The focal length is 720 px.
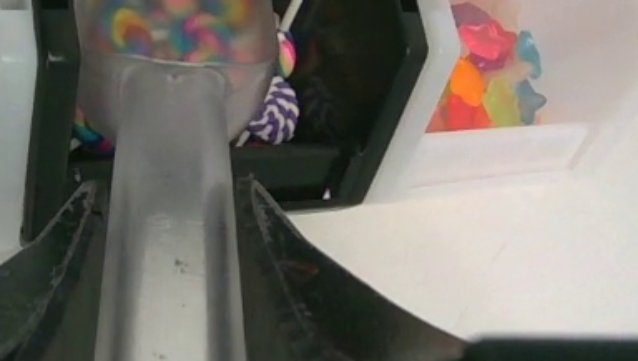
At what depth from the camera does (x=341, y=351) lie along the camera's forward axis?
0.232 ft

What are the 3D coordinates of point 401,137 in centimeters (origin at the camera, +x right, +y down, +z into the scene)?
(2.7, -1.5, 25.6)

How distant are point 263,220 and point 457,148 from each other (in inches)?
6.88

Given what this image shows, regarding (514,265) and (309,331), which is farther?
(514,265)

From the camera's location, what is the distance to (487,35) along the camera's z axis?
321 mm

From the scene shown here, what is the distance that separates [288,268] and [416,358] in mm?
33

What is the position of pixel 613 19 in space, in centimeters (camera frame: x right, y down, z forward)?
(11.6, -6.5, 30.9)

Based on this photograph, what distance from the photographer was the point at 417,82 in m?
0.241

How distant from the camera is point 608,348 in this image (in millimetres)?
37

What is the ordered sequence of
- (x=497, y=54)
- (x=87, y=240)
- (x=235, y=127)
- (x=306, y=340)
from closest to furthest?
(x=306, y=340) → (x=87, y=240) → (x=235, y=127) → (x=497, y=54)

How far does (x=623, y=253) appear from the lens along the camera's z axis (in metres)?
0.378

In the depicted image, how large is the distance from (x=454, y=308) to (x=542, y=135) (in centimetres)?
7.9

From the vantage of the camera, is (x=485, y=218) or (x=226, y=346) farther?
(x=485, y=218)

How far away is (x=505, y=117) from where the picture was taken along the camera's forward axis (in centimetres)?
31.4

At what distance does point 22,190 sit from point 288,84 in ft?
0.377

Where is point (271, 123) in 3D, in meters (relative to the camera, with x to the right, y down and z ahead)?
(-0.017, -0.020, 0.255)

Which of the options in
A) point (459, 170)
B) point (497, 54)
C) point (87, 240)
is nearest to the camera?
point (87, 240)

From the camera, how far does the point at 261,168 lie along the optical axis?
24.2 centimetres

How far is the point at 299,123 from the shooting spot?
266 mm

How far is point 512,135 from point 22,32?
0.654 feet

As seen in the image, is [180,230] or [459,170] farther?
[459,170]

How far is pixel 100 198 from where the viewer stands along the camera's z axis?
0.129 m

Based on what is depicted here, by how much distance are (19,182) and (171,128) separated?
6.4 cm
